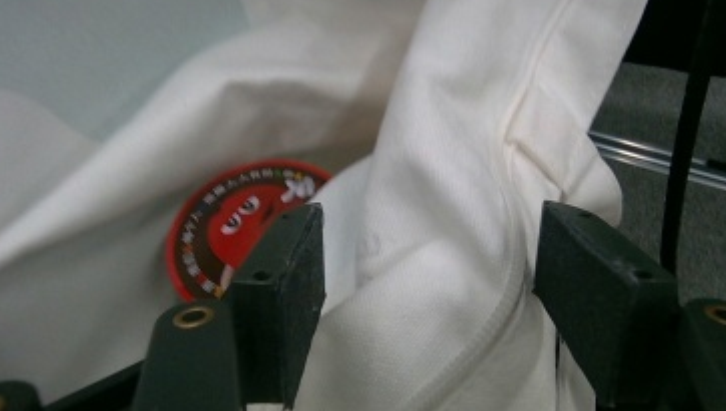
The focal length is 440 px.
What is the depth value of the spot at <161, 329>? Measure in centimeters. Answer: around 6.4 cm
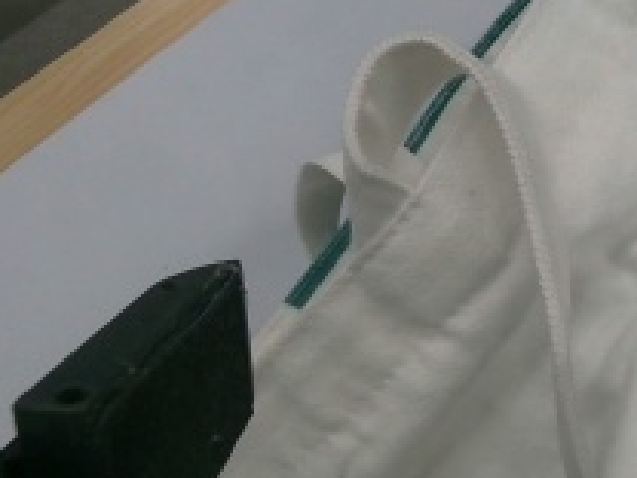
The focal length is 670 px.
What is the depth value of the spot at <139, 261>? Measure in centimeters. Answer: around 31.7 cm
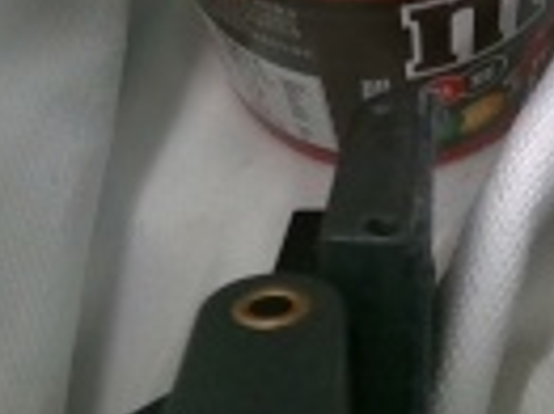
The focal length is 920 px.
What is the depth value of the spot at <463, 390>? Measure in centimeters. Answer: around 9.1 cm
